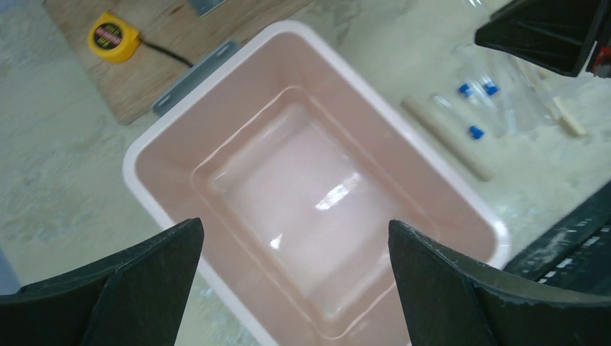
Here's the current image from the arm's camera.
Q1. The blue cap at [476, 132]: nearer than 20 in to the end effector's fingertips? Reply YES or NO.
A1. YES

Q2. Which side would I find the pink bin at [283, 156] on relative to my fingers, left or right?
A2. left

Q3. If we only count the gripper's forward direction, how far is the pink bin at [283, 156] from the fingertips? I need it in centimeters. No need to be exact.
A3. 21 cm along the approach axis.

